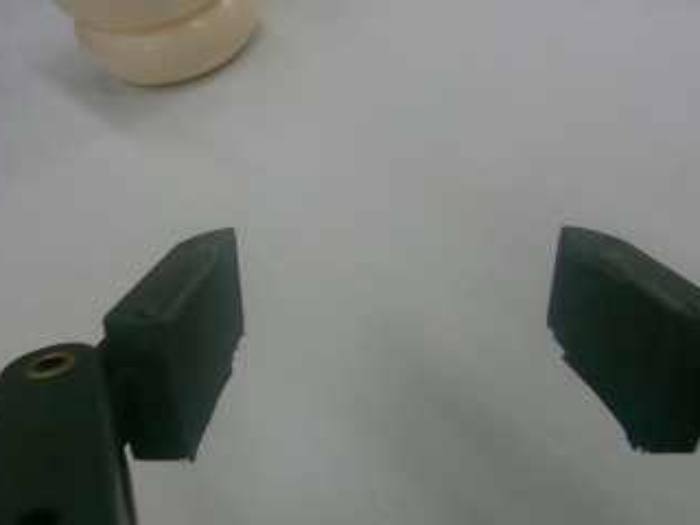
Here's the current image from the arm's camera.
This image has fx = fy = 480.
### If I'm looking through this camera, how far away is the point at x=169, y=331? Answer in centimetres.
Roughly 6.9 cm from the viewpoint.

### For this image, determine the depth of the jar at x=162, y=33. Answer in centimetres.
Somewhere near 24.2 cm.

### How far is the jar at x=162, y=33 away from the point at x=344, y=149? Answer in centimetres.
Somewhere around 11.5 cm.

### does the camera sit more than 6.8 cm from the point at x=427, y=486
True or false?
True

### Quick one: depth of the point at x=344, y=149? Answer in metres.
Its depth is about 0.220 m.

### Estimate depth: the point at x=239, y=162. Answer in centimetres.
That's 22.4 cm.

